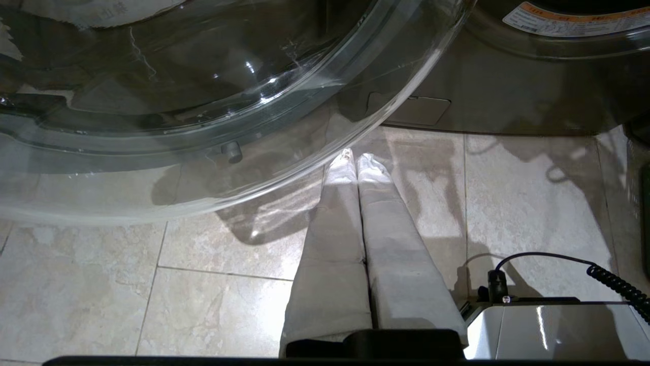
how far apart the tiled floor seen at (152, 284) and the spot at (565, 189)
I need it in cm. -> 97.5
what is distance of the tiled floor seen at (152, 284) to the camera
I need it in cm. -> 70.4
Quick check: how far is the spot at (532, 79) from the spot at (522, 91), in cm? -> 4.0
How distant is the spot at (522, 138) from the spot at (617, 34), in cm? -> 32.5
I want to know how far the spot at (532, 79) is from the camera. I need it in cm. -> 60.1
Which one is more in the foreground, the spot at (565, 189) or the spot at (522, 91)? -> spot at (522, 91)
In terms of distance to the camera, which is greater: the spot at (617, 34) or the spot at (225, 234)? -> spot at (225, 234)
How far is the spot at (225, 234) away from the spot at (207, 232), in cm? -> 4.0
